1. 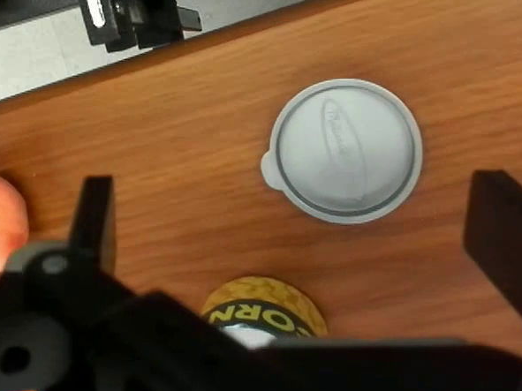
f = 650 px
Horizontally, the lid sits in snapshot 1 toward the right.
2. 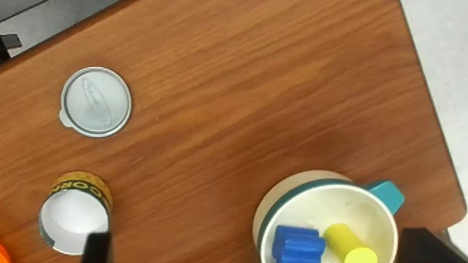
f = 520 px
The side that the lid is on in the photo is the left.
